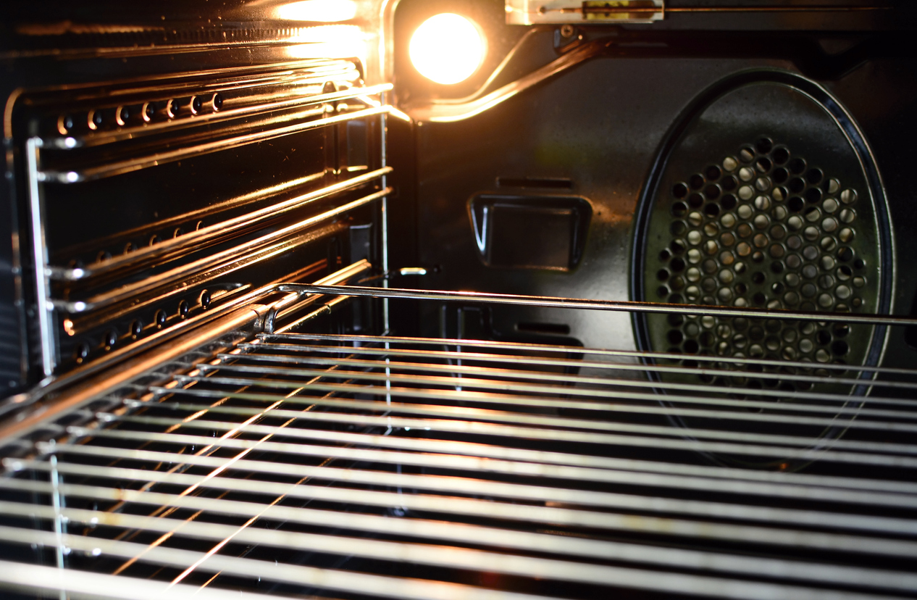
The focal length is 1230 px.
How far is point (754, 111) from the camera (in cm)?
66.8
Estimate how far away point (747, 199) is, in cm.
68.1
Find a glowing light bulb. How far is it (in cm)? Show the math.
Position in the image: (447, 48)
Opposite edges: (408, 52), (484, 44)
Size in pixels = √((484 − 408)² + (52 − 44)²) = 76 px
Actual size ≈ 4.3 cm
Depth = focal length × actual size ÷ size in pixels = 1230 × 4.3 ÷ 76 = 69.6 cm
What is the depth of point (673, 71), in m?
0.671
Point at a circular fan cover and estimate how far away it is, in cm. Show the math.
Position in the image: (763, 247)
Opposite edges: (758, 85), (763, 426)
Size in pixels = √((763 − 758)² + (426 − 85)²) = 341 px
Actual size ≈ 18.9 cm
Depth = focal length × actual size ÷ size in pixels = 1230 × 18.9 ÷ 341 = 68.2 cm
